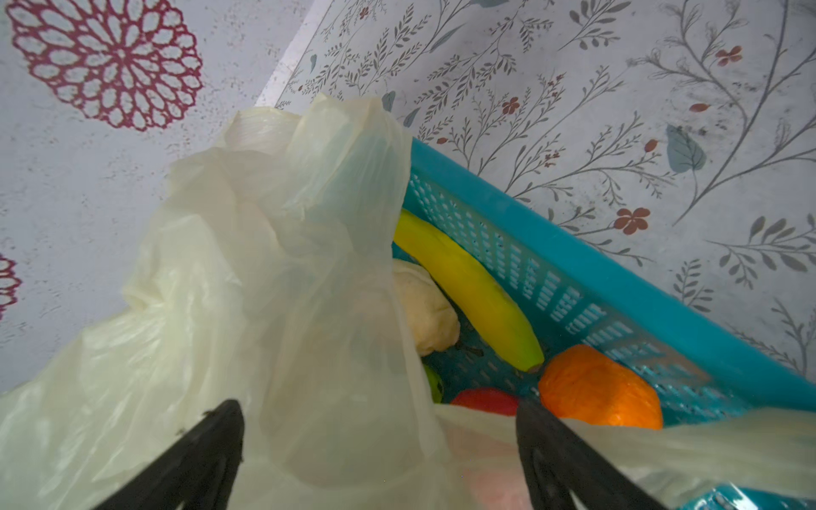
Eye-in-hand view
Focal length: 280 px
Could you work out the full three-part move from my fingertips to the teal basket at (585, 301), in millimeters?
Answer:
95 millimetres right; 8 millimetres up; 47 millimetres forward
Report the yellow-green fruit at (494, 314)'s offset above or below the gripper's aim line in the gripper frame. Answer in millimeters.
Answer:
36 millimetres down
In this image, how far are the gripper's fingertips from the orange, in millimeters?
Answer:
~126 millimetres
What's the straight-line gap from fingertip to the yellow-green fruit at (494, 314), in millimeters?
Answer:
~127 millimetres
